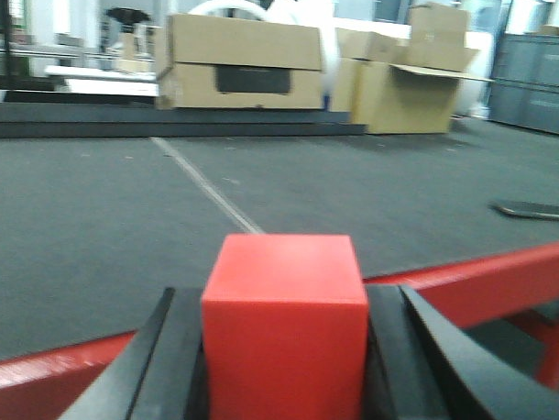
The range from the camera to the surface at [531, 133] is 2.01m.
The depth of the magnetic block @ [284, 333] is 0.09m.
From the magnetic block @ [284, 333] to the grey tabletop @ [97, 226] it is 0.70m.
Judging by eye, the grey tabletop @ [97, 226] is 0.73m from the camera.
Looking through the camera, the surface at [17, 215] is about 0.74m away.
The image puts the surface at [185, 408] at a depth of 0.07m.
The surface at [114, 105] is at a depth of 1.23m.
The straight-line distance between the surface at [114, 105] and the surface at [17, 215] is 0.57m.
